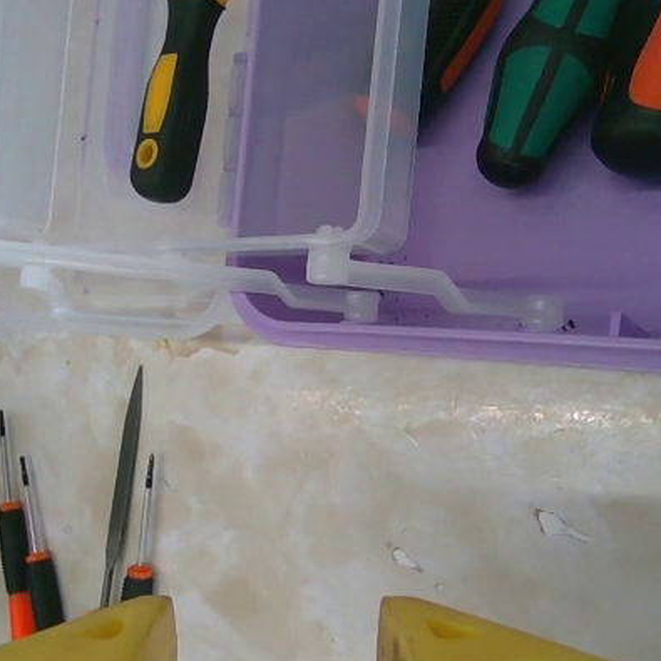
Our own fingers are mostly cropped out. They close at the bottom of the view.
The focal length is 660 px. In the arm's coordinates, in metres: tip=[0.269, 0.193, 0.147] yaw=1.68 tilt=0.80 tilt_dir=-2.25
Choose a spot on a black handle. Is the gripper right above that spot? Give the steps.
Black handle: pixel (178, 89)
Going straight down, the gripper lands at: (532, 521)
Gap right in the image ~ -0.064 m
Gap up in the image ~ 0.121 m
Image right, in the arm's axes = (cos(yaw), sin(yaw)) = (cos(1.68), sin(1.68)) = (-0.109, 0.994)
Image up, in the arm's axes = (-sin(yaw), cos(yaw)) = (-0.994, -0.109)
Move = gap right * image right + gap up * image up = -0.064 * (-0.109, 0.994) + 0.121 * (-0.994, -0.109) = (-0.113, -0.077) m
Target = tip + move = (0.269, 0.193) + (-0.113, -0.077) = (0.156, 0.116) m
Length of the move = sqrt((-0.113)**2 + (-0.077)**2) = 0.137 m
Lined up (within 0.02 m)? 0.137 >= 0.02, so no
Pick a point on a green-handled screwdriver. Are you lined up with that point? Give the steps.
Green-handled screwdriver: pixel (558, 51)
Going straight down, the gripper lands at: (532, 521)
Gap right in the image ~ 0.020 m
Gap up in the image ~ 0.131 m
Image right, in the arm's axes = (cos(yaw), sin(yaw)) = (cos(1.68), sin(1.68)) = (-0.109, 0.994)
Image up, in the arm's axes = (-sin(yaw), cos(yaw)) = (-0.994, -0.109)
Move = gap right * image right + gap up * image up = 0.020 * (-0.109, 0.994) + 0.131 * (-0.994, -0.109) = (-0.132, 0.006) m
Target = tip + move = (0.269, 0.193) + (-0.132, 0.006) = (0.137, 0.199) m
Length of the move = sqrt((-0.132)**2 + 0.006**2) = 0.132 m
Lined up (within 0.02 m)? 0.132 >= 0.02, so no
